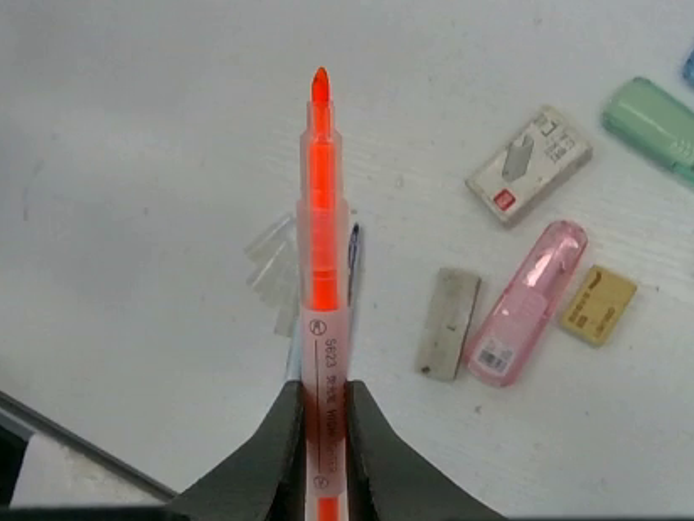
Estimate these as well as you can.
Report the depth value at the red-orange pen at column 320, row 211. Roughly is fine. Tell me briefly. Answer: Around 13cm.
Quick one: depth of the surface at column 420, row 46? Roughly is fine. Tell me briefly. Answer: 36cm or so.
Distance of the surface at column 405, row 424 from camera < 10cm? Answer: no
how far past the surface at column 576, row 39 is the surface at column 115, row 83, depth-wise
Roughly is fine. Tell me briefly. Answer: 9cm.
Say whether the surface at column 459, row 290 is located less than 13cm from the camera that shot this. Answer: no
